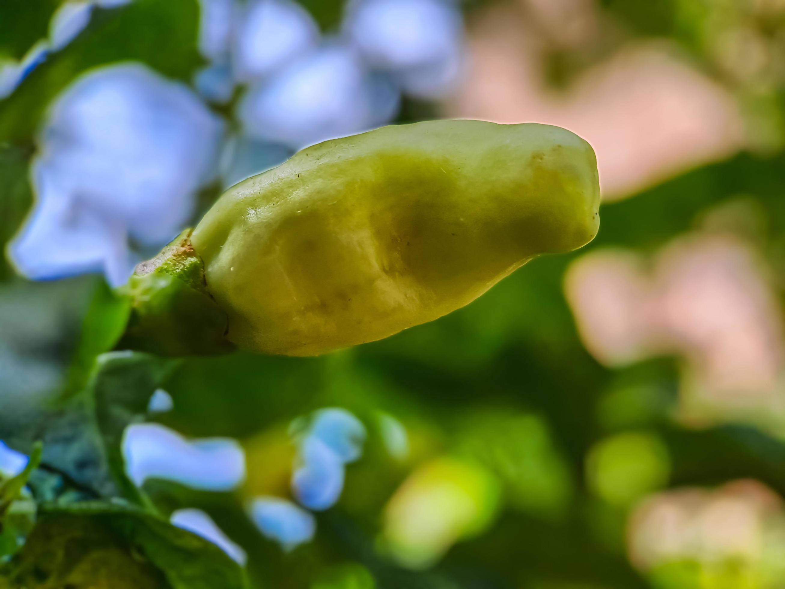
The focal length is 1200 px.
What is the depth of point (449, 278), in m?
0.095
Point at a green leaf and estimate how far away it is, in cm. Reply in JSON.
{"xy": [123, 404], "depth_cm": 11.7}
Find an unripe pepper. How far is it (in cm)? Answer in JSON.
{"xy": [375, 233], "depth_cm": 9.5}
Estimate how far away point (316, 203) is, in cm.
9.4
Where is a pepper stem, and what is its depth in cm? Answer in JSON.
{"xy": [173, 305], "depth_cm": 10.1}
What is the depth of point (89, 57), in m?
0.149
